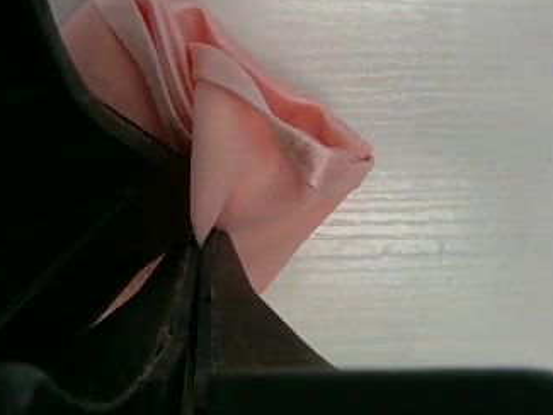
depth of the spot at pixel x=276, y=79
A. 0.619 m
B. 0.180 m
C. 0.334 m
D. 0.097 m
B
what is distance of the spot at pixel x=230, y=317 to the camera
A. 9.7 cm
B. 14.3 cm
A
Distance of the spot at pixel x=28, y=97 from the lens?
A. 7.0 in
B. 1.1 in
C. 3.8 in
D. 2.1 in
C
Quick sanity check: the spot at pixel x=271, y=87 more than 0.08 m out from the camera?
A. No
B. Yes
B
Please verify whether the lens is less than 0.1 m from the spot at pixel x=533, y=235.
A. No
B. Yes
A
